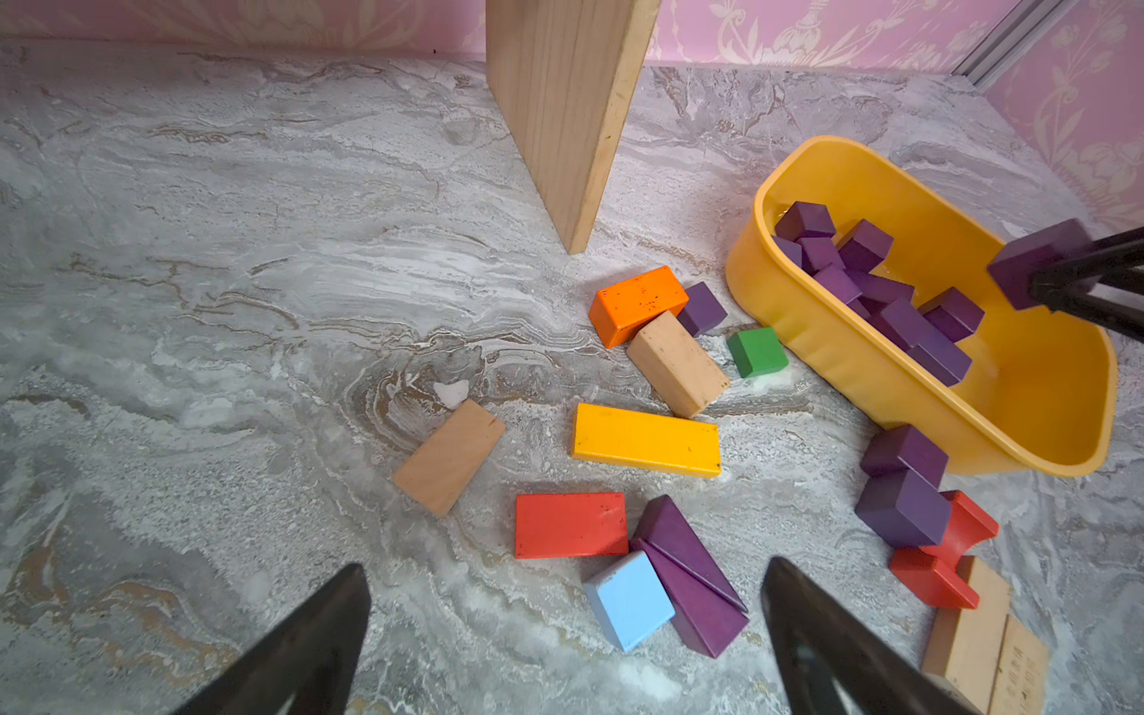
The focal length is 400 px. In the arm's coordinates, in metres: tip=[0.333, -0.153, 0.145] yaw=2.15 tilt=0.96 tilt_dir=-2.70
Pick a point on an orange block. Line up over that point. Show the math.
Orange block: at (625, 306)
Where the gripper would land: (519, 576)
Offset right in the picture ≈ 0.058 m
Offset up in the picture ≈ 0.146 m
Picture right, in the arm's axes = (cos(yaw), sin(yaw)) = (cos(2.15), sin(2.15)) = (-0.547, 0.837)
Picture up, in the arm's axes = (-sin(yaw), cos(yaw)) = (-0.837, -0.547)
Move = offset right · picture right + offset up · picture up = 0.058 · (-0.547, 0.837) + 0.146 · (-0.837, -0.547) = (-0.154, -0.031) m
Target = tip + move = (0.333, -0.153) + (-0.154, -0.031) = (0.179, -0.184) m
Distance to move = √((-0.154)² + (-0.031)²) = 0.157 m
Already lined up (within 0.02 m)? 0.157 ≥ 0.02, so no
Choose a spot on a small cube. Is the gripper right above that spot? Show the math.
Small cube: at (629, 599)
Where the gripper would land: (519, 576)
Offset right in the picture ≈ 0.050 m
Offset up in the picture ≈ -0.009 m
Picture right, in the arm's axes = (cos(yaw), sin(yaw)) = (cos(2.15), sin(2.15)) = (-0.547, 0.837)
Picture up, in the arm's axes = (-sin(yaw), cos(yaw)) = (-0.837, -0.547)
Move = offset right · picture right + offset up · picture up = 0.050 · (-0.547, 0.837) + (-0.009) · (-0.837, -0.547) = (-0.020, 0.047) m
Target = tip + move = (0.333, -0.153) + (-0.020, 0.047) = (0.313, -0.106) m
Distance to move = √((-0.020)² + 0.047²) = 0.051 m
Lined up (within 0.02 m)? 0.051 ≥ 0.02, so no
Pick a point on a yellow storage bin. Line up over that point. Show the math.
Yellow storage bin: at (1026, 413)
Where the gripper would land: (519, 576)
Offset right in the picture ≈ 0.350 m
Offset up in the picture ≈ 0.095 m
Picture right, in the arm's axes = (cos(yaw), sin(yaw)) = (cos(2.15), sin(2.15)) = (-0.547, 0.837)
Picture up, in the arm's axes = (-sin(yaw), cos(yaw)) = (-0.837, -0.547)
Move = offset right · picture right + offset up · picture up = 0.350 · (-0.547, 0.837) + 0.095 · (-0.837, -0.547) = (-0.271, 0.241) m
Target = tip + move = (0.333, -0.153) + (-0.271, 0.241) = (0.062, 0.088) m
Distance to move = √((-0.271)² + 0.241²) = 0.363 m
Already lined up (within 0.02 m)? 0.363 ≥ 0.02, so no
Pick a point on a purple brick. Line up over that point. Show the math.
Purple brick: at (903, 507)
Where the gripper would land: (519, 576)
Offset right in the picture ≈ 0.220 m
Offset up in the picture ≈ 0.033 m
Picture right, in the arm's axes = (cos(yaw), sin(yaw)) = (cos(2.15), sin(2.15)) = (-0.547, 0.837)
Picture up, in the arm's axes = (-sin(yaw), cos(yaw)) = (-0.837, -0.547)
Move = offset right · picture right + offset up · picture up = 0.220 · (-0.547, 0.837) + 0.033 · (-0.837, -0.547) = (-0.148, 0.166) m
Target = tip + move = (0.333, -0.153) + (-0.148, 0.166) = (0.185, 0.013) m
Distance to move = √((-0.148)² + 0.166²) = 0.222 m
Already lined up (within 0.02 m)? 0.222 ≥ 0.02, so no
